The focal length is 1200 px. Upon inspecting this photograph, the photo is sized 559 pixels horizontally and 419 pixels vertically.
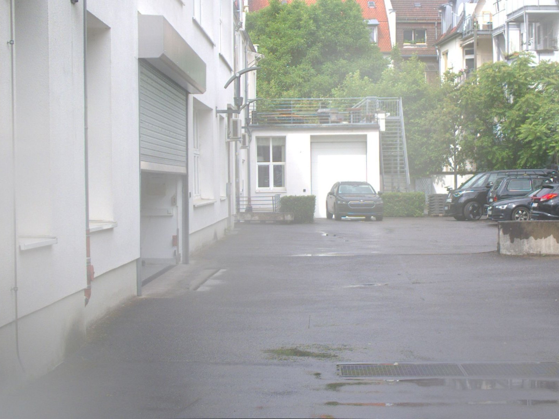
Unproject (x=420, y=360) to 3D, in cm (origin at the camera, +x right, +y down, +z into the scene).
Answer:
(126, 134, 1066)

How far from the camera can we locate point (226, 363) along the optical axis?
10.6 m

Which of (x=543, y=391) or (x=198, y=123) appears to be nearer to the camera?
(x=543, y=391)

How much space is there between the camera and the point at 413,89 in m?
62.2

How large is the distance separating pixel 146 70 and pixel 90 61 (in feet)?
14.5

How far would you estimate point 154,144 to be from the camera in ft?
54.7

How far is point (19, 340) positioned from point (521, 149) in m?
51.4

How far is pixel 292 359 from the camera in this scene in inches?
417

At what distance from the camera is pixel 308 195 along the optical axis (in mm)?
51744

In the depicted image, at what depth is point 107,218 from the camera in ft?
45.7

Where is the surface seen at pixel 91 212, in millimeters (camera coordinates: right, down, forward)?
(-1805, 24, 11443)

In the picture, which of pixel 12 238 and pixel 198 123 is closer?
pixel 12 238

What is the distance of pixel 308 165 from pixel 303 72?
27943mm

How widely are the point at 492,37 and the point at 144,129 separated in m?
66.7

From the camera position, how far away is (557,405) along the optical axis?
8.60m

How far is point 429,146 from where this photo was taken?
62.0 meters

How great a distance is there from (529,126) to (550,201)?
73.0 ft

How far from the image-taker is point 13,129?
28.1 ft

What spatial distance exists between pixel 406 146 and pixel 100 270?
2017 inches

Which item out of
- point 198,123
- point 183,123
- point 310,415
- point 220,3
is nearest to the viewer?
point 310,415

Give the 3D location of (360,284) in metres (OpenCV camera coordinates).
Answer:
(1.26, 1.15, 18.64)

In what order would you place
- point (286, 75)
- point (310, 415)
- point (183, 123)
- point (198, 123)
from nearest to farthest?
point (310, 415) < point (183, 123) < point (198, 123) < point (286, 75)

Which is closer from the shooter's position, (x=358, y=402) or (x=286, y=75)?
(x=358, y=402)
